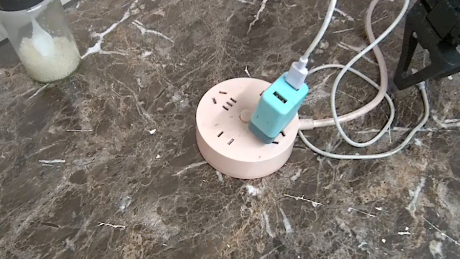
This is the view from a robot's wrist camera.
<question>From this photo, how wide is the teal adapter located at (282, 99)?</question>
<answer>3.1 centimeters.</answer>
<question>If I'm looking through this camera, how far away is the teal adapter located at (282, 99)?</question>
<answer>26.8 centimeters.</answer>
<question>What is the true length of the teal adapter located at (282, 99), not its size in pixels?</question>
<answer>5.1 centimeters.</answer>
